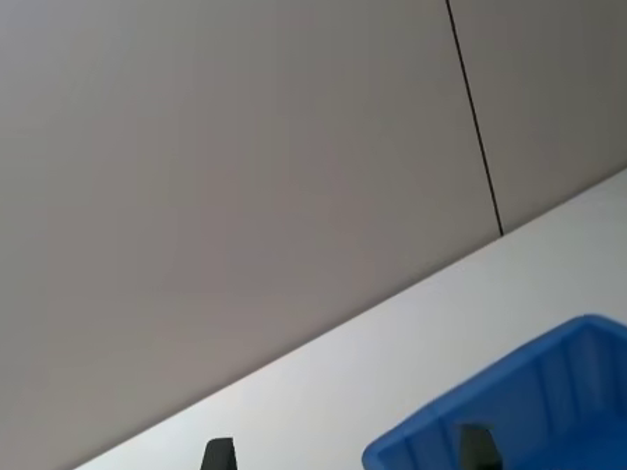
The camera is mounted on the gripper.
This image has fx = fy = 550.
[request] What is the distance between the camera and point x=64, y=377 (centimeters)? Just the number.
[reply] 48.9
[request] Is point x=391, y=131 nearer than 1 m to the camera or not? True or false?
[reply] true
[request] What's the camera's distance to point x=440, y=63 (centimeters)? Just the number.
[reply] 58.6
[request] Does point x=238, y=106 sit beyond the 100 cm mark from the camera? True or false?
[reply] false
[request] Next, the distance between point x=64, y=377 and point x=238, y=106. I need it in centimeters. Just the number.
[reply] 29.1
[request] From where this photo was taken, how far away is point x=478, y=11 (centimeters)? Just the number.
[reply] 59.0
